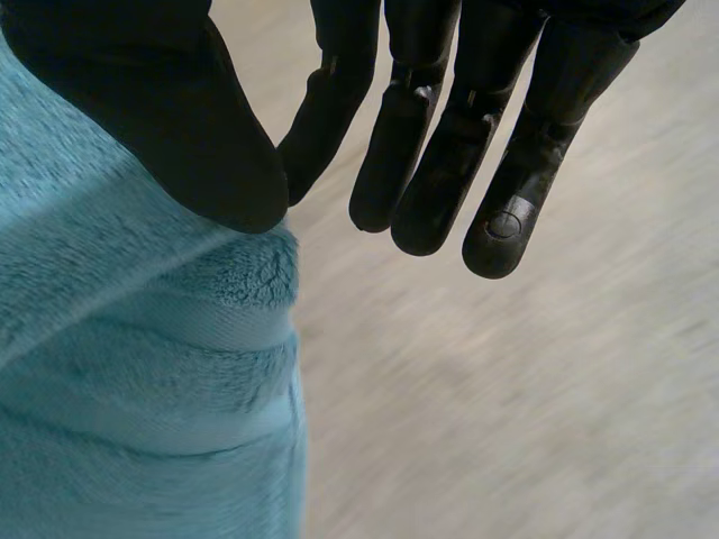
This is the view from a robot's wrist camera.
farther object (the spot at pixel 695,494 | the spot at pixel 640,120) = the spot at pixel 640,120
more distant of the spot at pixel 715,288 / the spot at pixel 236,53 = the spot at pixel 236,53
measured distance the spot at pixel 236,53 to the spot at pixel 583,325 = 0.637 m
